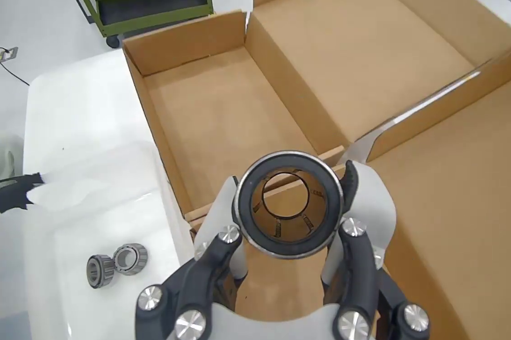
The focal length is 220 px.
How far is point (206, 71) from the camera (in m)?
0.386
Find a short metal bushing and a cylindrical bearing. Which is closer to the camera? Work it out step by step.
Short metal bushing: pixel (100, 266), depth: about 23.3 cm
Cylindrical bearing: pixel (298, 234), depth: about 10.6 cm
Depths: 10.6 < 23.3
Closer: cylindrical bearing
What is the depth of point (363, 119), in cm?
27.3
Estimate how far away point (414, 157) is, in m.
0.229
